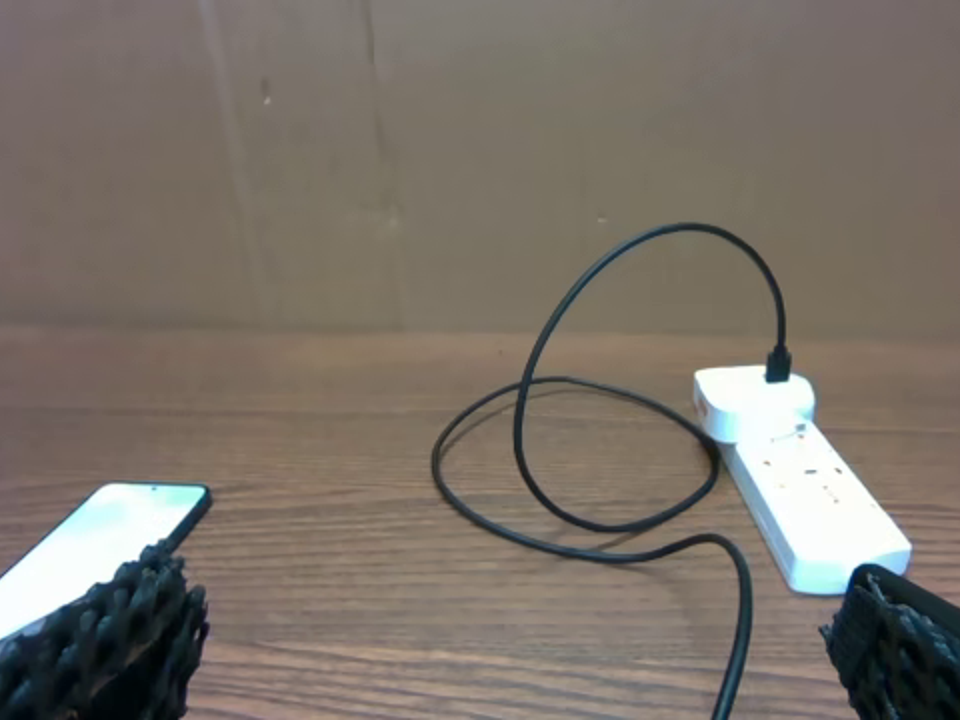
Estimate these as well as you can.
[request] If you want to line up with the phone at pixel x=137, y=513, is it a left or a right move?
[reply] Left!
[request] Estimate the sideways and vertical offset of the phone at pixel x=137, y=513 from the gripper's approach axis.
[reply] Left by 23.5 cm; down by 17.3 cm
